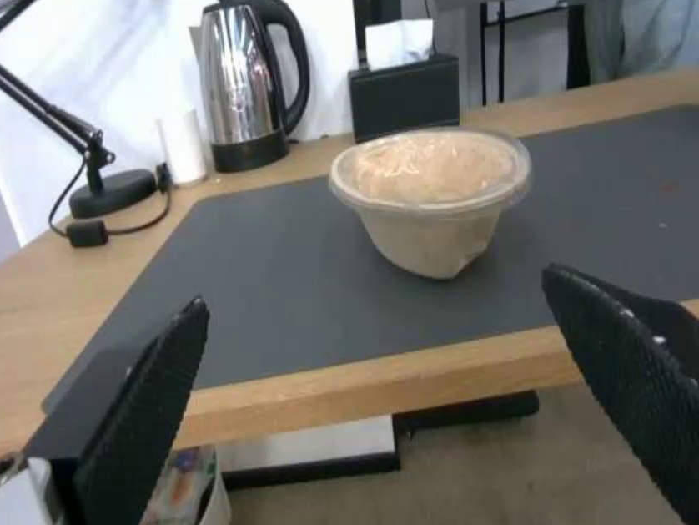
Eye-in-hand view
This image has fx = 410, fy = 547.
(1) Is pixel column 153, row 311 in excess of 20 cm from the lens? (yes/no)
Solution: Yes
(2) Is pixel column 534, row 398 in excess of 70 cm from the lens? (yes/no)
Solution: Yes
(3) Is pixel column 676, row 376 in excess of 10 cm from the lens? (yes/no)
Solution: No
